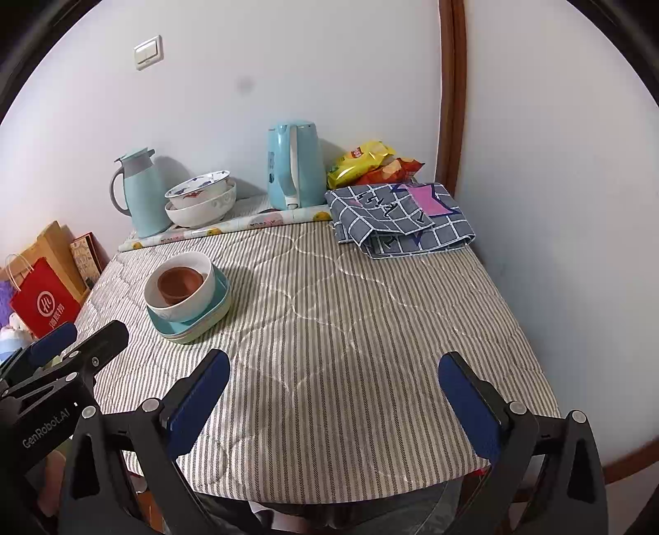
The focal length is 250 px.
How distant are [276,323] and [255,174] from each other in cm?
48.2

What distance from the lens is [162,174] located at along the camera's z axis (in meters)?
0.577

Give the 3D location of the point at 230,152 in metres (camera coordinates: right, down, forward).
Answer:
(-0.285, -0.350, 0.587)

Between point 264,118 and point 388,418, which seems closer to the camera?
point 388,418

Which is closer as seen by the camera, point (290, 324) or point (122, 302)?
point (290, 324)

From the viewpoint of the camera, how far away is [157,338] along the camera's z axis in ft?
1.088

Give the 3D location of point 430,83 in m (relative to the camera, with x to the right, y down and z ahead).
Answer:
(0.261, -0.541, 0.502)

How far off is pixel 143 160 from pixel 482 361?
0.825 meters

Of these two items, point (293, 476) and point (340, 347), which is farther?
point (340, 347)

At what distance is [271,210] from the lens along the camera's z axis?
59.6cm

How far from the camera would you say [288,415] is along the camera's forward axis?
0.847ft

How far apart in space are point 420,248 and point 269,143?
15.76 inches

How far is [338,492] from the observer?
0.192 metres

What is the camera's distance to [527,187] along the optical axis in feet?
1.224

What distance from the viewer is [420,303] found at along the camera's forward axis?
36.9cm

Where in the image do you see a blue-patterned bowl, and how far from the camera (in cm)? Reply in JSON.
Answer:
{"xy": [198, 189], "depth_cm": 47.5}

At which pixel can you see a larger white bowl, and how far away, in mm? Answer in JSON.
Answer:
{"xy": [202, 210], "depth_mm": 494}

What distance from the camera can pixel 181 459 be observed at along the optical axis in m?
0.204

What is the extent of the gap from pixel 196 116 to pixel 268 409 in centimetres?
69.7
